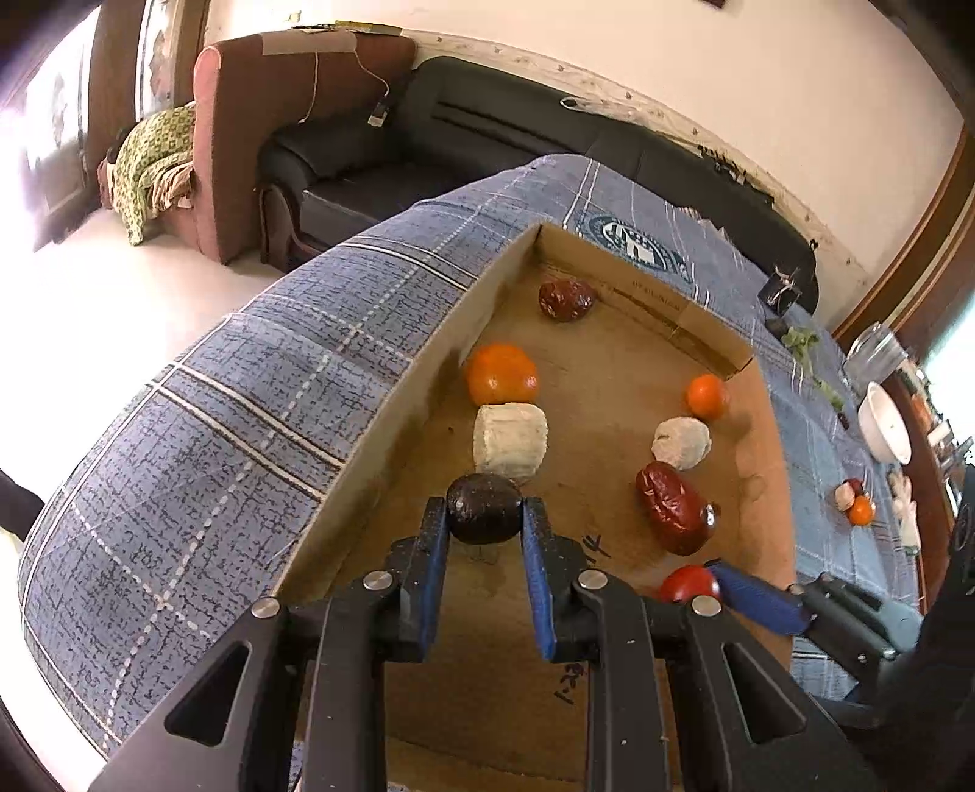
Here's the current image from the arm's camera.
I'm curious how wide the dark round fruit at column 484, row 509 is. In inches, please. That'd be about 0.9 inches.
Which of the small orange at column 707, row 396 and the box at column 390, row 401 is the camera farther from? The small orange.
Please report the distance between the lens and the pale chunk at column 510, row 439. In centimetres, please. I'd estimate 13.6 centimetres.
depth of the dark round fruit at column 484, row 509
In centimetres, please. That's 11.2 centimetres.
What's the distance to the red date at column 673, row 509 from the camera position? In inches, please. Somewhere near 5.7 inches.
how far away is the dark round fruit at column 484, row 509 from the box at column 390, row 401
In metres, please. Somewhere around 0.046 metres.
